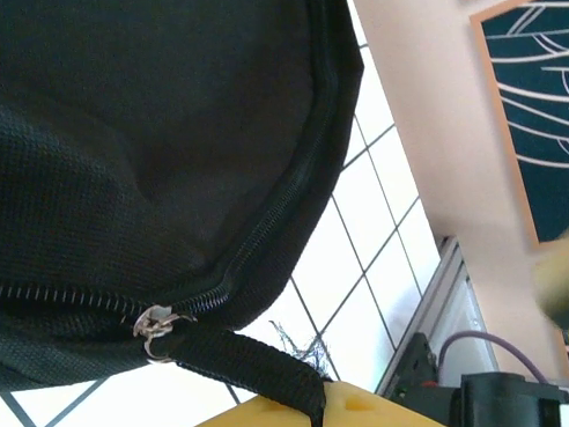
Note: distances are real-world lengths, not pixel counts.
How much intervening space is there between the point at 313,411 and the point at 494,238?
0.65 metres

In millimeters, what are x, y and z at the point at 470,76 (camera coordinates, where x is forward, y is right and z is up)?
(578, 236, 173)

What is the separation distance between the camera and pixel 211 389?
28.5cm

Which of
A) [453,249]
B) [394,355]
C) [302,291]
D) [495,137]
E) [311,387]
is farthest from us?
[453,249]

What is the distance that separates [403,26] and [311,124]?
0.982 ft

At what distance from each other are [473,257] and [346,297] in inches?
13.60

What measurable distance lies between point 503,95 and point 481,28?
86 mm

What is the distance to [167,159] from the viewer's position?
265 mm

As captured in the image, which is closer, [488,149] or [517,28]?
[517,28]

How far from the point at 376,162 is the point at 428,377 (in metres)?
0.26

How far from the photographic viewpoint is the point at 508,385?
1.195ft

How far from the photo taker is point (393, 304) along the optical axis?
492 mm

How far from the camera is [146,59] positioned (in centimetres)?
26.7

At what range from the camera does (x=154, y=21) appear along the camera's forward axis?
0.28m

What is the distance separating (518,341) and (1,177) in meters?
0.75

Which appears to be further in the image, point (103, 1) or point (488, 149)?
point (488, 149)

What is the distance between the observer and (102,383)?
233 millimetres

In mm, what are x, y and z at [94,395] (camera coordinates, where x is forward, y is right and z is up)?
(229, -96, -92)

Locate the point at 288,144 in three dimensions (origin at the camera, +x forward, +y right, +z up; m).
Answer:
(0.356, 0.003, 0.053)

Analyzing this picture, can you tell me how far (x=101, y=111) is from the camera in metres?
0.24

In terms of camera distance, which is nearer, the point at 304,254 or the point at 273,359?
the point at 273,359

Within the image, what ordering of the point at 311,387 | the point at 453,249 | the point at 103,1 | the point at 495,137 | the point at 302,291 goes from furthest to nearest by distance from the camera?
the point at 453,249
the point at 495,137
the point at 302,291
the point at 103,1
the point at 311,387

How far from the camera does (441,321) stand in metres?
0.58
